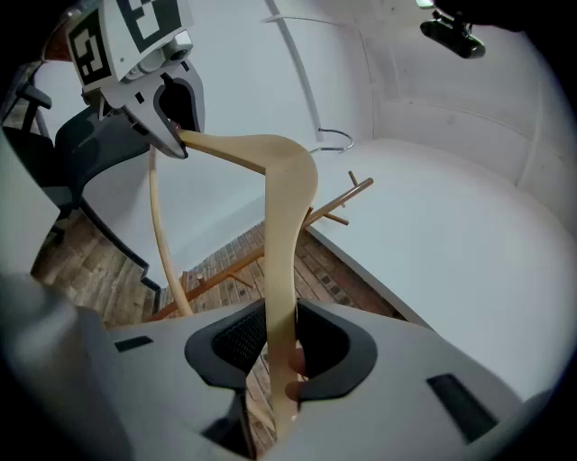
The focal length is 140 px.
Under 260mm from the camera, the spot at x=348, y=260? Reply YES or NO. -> NO
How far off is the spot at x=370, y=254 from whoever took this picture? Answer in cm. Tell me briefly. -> The distance between the lens and the spot at x=370, y=254 is 47.2cm.
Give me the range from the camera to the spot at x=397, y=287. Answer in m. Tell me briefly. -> The depth of the spot at x=397, y=287 is 0.357m.
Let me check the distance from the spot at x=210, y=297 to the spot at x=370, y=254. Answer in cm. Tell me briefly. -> The straight-line distance between the spot at x=210, y=297 and the spot at x=370, y=254 is 89.5cm.
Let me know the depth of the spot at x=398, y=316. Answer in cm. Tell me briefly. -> The spot at x=398, y=316 has a depth from the camera of 38.8cm.
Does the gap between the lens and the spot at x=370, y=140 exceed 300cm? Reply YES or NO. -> NO
